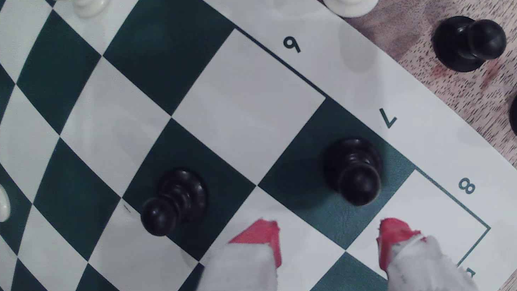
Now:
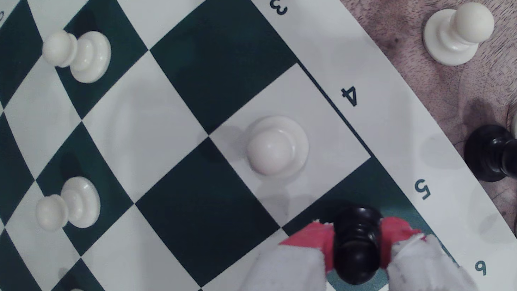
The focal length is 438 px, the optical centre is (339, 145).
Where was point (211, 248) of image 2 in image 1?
[61, 95]
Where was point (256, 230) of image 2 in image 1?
[86, 65]
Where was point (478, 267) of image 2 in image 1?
[288, 44]
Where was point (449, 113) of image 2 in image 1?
out of view
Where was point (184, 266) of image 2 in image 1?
[47, 121]
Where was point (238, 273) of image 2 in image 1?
[80, 110]
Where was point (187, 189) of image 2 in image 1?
[43, 53]
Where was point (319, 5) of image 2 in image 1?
out of view
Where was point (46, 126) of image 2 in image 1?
out of view
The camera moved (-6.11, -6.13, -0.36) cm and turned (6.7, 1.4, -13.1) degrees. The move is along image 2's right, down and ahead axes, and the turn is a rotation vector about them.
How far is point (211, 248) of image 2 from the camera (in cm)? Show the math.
Match in image 1: (61, 95)
Lens distortion: too large to triangulate
Depth by eye ~ 13.4 cm
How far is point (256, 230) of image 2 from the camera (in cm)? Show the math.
Match in image 1: (86, 65)
Lens distortion: too large to triangulate
Depth by eye ~ 13.4 cm
